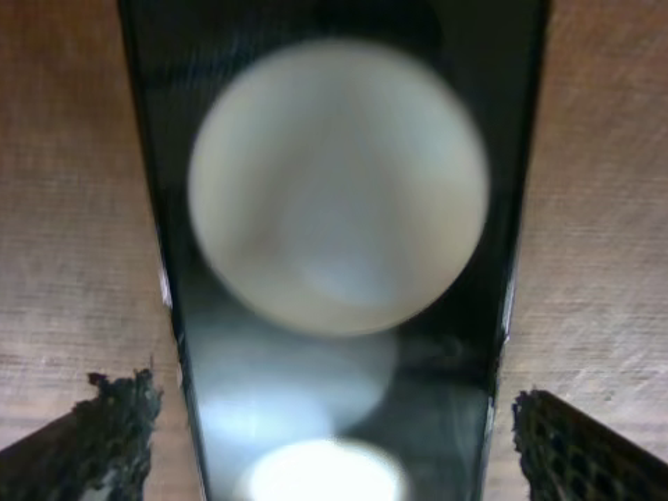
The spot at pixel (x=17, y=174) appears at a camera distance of 3.7 inches.
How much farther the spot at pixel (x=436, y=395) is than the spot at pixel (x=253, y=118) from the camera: 0.8 inches.
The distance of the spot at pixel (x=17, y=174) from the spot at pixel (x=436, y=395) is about 4.1 inches.
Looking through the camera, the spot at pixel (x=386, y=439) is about 4.3 inches away.
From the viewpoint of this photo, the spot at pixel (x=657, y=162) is 3.5 inches away.
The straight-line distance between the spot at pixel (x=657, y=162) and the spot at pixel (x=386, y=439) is 3.4 inches.
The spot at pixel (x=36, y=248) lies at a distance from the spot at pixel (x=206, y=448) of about 2.5 inches.
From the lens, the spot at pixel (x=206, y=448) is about 4.6 inches away.
